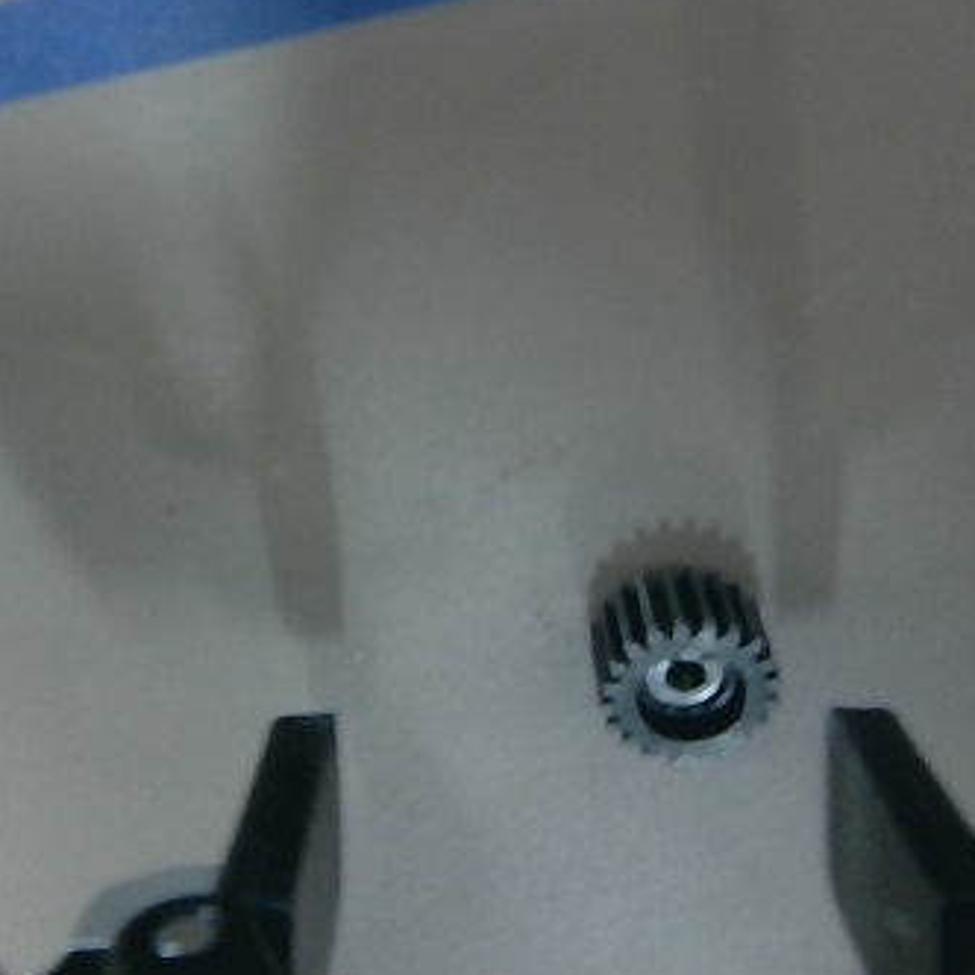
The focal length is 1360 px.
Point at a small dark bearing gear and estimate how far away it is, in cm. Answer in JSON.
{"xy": [679, 641], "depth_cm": 16.2}
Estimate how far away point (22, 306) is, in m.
0.152
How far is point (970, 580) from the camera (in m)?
0.170
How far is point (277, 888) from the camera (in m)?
0.117
